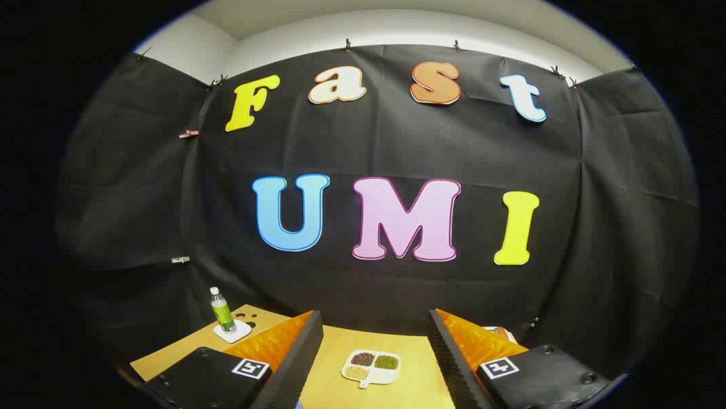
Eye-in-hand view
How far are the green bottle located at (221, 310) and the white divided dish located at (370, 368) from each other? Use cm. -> Close to 56 centimetres.
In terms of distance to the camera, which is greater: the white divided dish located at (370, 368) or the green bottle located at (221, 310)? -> The green bottle is further.
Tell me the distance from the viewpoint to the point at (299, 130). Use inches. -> Approximately 31 inches.
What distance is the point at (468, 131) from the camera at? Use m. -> Its depth is about 0.68 metres.
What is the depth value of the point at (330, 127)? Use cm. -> Somewhere near 77 centimetres.
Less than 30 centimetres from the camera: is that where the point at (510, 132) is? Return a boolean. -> False
